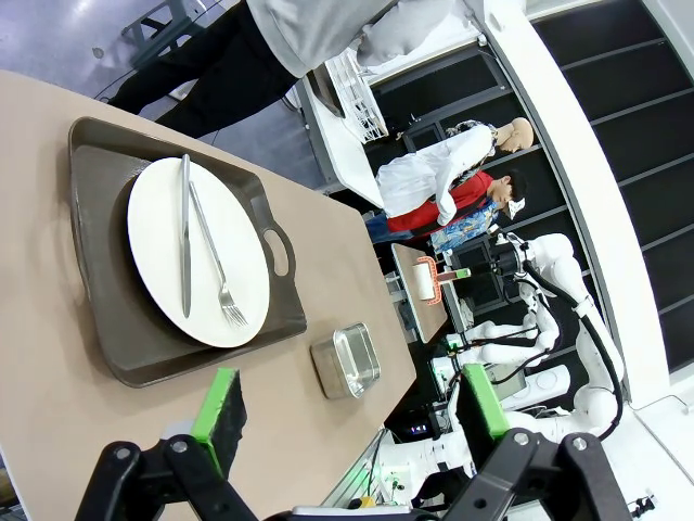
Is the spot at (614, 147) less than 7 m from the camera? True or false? true
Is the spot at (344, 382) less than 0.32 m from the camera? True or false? false
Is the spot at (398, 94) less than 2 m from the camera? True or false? false
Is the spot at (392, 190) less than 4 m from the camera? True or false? true
